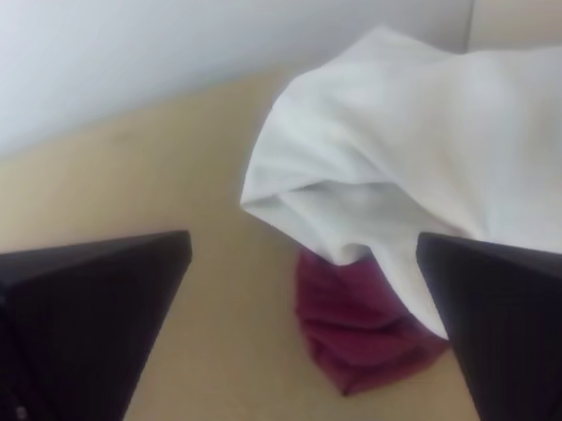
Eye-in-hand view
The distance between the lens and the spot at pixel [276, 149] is 0.246 m.
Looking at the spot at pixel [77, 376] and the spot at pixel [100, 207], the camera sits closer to the spot at pixel [77, 376].
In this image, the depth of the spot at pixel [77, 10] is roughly 0.348 m.
